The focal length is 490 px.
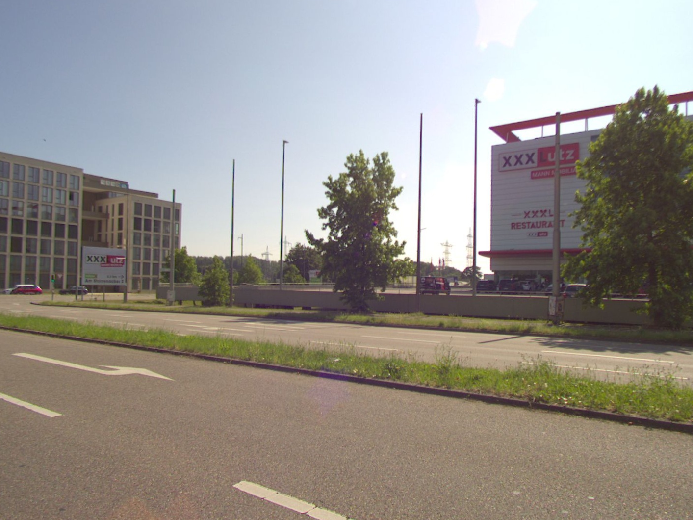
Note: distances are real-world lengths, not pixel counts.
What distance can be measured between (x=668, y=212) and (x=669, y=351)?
9305 millimetres

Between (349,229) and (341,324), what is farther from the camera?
(349,229)

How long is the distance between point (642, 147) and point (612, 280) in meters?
5.83

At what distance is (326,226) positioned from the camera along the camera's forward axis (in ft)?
103

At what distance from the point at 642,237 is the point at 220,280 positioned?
29282 millimetres

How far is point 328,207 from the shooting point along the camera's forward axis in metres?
31.6

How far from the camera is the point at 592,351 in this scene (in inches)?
523

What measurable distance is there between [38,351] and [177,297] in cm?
4113

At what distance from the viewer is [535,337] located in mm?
18591

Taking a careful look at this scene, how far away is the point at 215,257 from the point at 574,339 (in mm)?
30038

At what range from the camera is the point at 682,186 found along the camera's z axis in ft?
62.3

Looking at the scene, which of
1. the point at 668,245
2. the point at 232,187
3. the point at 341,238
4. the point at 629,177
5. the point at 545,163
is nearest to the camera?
the point at 668,245

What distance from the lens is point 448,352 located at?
40.0 feet

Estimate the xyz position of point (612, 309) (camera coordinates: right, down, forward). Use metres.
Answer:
(14.76, 2.69, 27.37)

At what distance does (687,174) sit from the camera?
62.0 feet

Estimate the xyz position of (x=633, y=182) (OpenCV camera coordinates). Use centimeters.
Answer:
(1335, -348, 2302)

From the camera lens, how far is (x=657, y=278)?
70.1 feet

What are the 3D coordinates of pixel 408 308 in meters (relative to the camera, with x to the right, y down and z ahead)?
(4.42, 3.37, 34.66)

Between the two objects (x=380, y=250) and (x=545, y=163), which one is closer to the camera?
(x=380, y=250)

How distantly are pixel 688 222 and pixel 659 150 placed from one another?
126 inches

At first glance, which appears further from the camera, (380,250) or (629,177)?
(380,250)

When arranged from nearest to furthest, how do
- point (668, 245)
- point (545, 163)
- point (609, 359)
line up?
point (609, 359)
point (668, 245)
point (545, 163)

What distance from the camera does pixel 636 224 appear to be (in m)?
20.0
